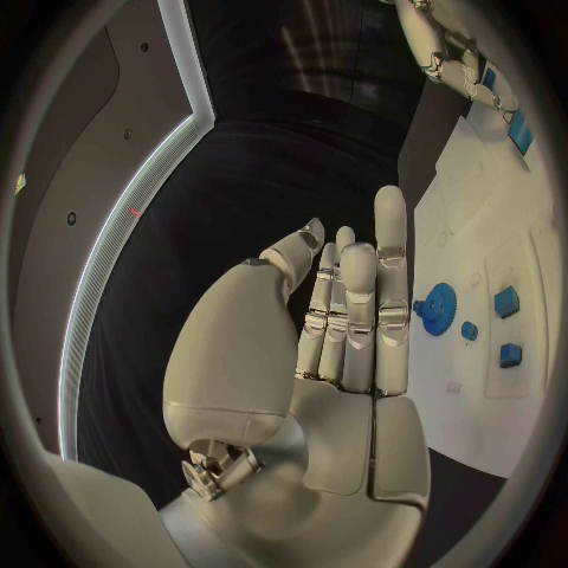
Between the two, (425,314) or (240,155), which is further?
(240,155)

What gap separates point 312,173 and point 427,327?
97.9 cm

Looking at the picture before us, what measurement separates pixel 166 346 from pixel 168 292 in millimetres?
236

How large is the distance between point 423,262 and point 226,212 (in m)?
0.942

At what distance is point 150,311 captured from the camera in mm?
719

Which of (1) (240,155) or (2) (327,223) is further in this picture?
(1) (240,155)

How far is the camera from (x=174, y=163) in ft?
4.003

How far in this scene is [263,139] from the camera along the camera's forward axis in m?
1.138

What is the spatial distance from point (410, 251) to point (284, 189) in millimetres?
771

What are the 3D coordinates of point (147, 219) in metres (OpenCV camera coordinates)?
(-1.153, -0.432, 0.993)

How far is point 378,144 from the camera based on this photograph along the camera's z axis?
0.990m

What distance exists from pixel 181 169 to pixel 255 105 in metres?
0.880

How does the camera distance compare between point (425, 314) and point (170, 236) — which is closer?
point (425, 314)

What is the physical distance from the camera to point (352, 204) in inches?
32.37

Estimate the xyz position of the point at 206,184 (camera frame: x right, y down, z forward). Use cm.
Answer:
(-58.7, -59.4, 101.0)

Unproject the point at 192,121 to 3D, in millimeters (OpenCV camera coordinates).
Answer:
(-1067, -1489, 1273)

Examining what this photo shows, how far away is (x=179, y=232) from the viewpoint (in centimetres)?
87.9

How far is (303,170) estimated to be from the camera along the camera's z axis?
3.088 feet

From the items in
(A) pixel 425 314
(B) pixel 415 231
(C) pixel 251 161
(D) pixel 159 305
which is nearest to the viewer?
(A) pixel 425 314

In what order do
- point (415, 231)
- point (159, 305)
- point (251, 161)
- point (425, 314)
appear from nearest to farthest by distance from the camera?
point (425, 314) → point (415, 231) → point (159, 305) → point (251, 161)

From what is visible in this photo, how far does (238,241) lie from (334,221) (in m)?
0.507

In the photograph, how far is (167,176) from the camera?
1.180 m

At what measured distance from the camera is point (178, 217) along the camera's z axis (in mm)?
930
